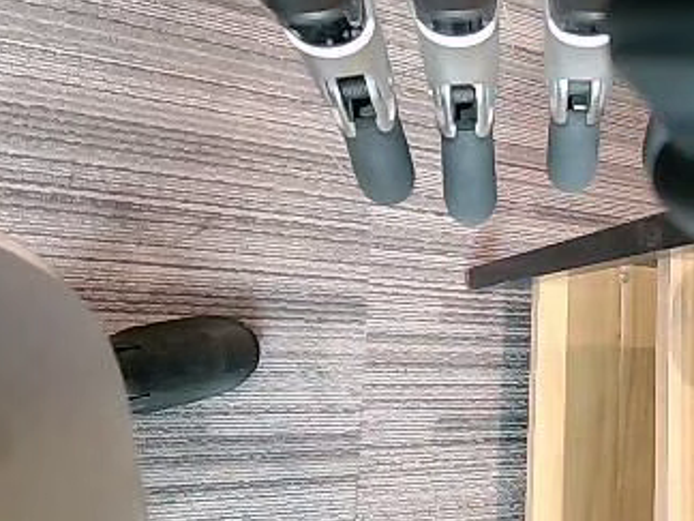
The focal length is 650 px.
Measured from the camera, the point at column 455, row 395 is 0.611 metres away.
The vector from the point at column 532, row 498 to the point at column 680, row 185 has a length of 0.520 metres.
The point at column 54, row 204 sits 0.551 metres from the camera.
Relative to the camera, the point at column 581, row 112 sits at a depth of 0.154 metres.
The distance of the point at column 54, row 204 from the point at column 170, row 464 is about 0.216 metres.
